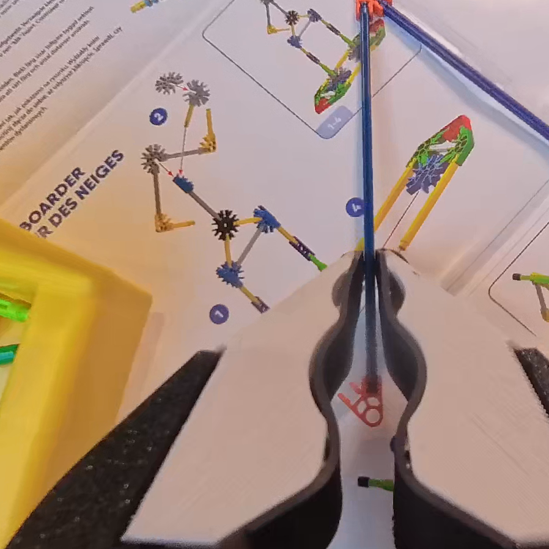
Check whether the distance from the camera to the small red connector @ (364,403) is below 0.077 meters. True or false? -> False.
Give me the range from the camera to the thin blue rod @ (367,128). [m] -> 0.171 meters.
What distance is point (364,156) from the camera at, in m? -> 0.170 meters.
Could you estimate how far point (167,394) is from the camera, in m? -> 0.091 meters.
Point (235,205) is it farther from camera than point (202,403)? True or false? -> True.
